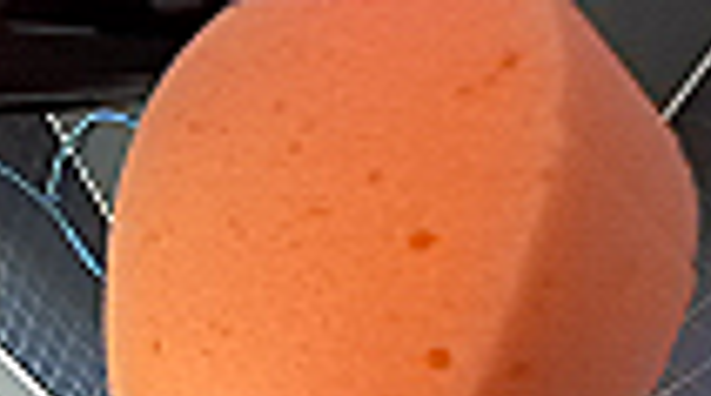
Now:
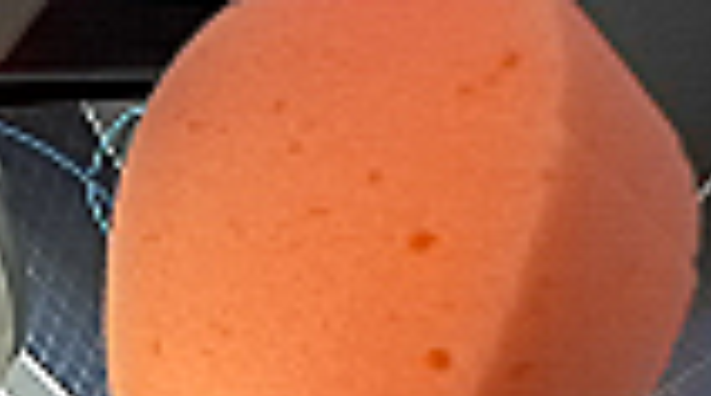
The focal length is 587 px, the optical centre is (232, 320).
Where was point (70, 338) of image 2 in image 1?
[44, 337]
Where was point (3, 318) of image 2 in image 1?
out of view
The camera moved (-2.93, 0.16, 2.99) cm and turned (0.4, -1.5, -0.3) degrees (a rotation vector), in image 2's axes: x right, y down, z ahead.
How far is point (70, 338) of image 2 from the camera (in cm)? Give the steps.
Match in image 1: (44, 337)
Lens distortion: small
Without the rotation = (44, 337) rotated by (-0.4, 1.5, 0.3) degrees = (61, 340)
Disparity in x = 61 − 70 = -9 px, too small to triangulate
Estimated depth ≈ 117.3 cm
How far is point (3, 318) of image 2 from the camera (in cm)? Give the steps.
Match in image 1: out of view, so can't triangulate
Estimated depth ≈ 67.5 cm
